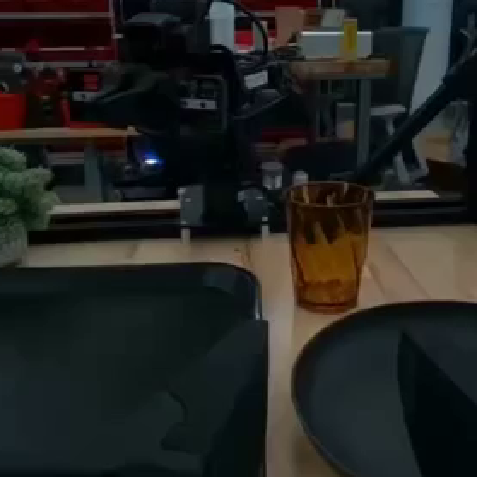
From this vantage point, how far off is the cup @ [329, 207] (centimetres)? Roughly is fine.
50 cm
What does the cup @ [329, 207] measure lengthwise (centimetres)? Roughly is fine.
13 cm
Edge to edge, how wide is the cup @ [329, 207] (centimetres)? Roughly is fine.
7 cm
